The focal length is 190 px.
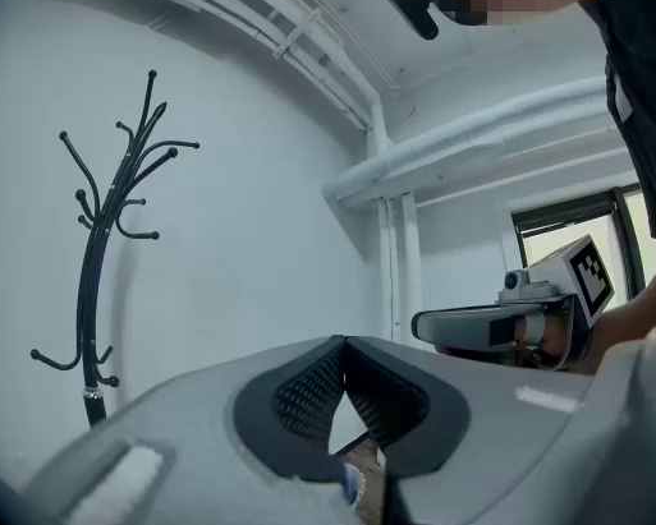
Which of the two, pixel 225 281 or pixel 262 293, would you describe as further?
pixel 262 293

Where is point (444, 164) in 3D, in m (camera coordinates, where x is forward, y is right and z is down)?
(0.942, 0.689, -0.581)

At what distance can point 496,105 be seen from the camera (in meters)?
0.563

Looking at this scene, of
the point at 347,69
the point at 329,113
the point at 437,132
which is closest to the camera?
the point at 437,132

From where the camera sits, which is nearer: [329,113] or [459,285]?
[459,285]

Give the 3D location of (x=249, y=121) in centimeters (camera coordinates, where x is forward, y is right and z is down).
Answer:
(100.8, -51.4, -87.6)

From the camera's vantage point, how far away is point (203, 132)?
0.811 metres

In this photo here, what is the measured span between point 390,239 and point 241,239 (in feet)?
3.076

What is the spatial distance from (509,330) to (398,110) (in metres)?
2.035

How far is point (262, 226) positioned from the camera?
1028 millimetres

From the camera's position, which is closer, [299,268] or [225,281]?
[225,281]

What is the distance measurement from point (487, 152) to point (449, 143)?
0.904 ft

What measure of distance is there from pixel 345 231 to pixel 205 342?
1183 mm

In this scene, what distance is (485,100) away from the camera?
0.901 metres

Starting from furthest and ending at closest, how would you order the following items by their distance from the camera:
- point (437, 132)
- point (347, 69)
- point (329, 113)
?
point (329, 113) → point (347, 69) → point (437, 132)

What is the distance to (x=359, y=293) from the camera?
1.527 m

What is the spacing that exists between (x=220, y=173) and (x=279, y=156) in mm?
430

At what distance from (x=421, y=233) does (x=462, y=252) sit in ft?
1.102

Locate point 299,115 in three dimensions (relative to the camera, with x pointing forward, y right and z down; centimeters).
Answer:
(132.1, -25.2, -119.2)

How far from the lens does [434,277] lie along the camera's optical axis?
1.228 metres

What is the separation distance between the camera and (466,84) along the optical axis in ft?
3.284

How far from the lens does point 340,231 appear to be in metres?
1.476

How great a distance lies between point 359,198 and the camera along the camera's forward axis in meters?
1.383
